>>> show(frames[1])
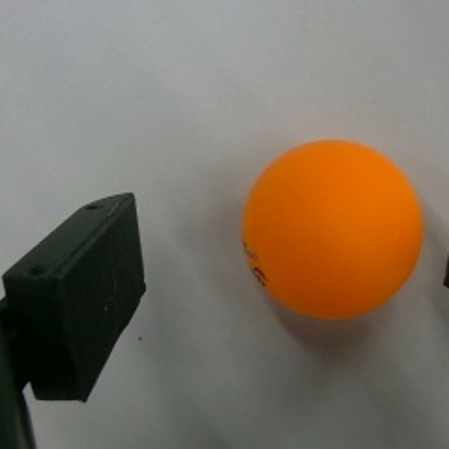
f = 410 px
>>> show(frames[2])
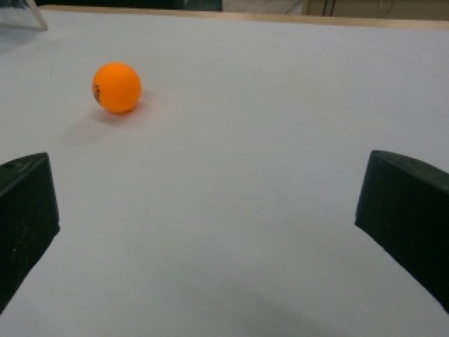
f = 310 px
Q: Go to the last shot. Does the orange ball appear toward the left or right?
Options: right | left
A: left
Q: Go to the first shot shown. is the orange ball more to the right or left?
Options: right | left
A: right
